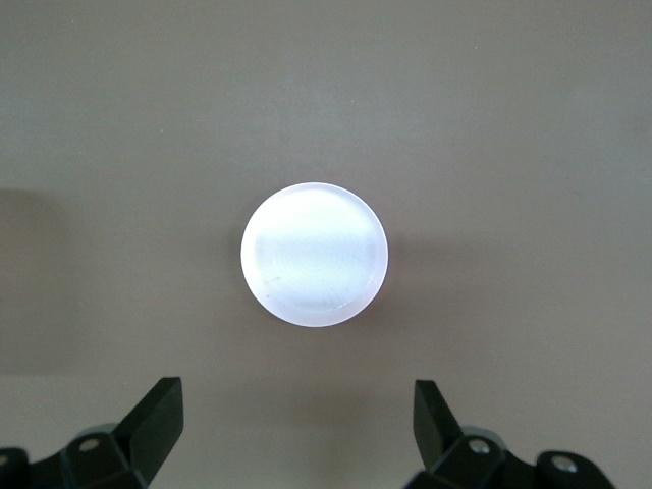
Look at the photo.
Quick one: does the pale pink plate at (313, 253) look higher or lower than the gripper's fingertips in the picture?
higher

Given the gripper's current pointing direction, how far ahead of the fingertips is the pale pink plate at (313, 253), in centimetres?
about 35.0 cm

